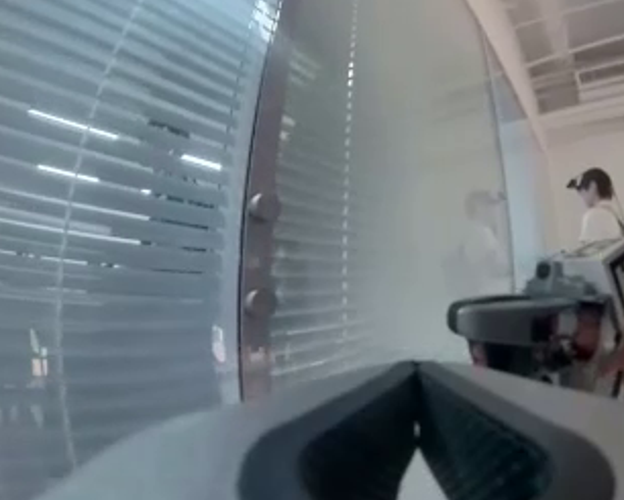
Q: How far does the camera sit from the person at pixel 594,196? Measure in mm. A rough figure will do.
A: 1206 millimeters.
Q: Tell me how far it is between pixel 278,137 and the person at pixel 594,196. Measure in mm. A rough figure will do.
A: 1781 millimeters.
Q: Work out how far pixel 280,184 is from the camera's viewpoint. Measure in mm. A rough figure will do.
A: 365 millimeters.
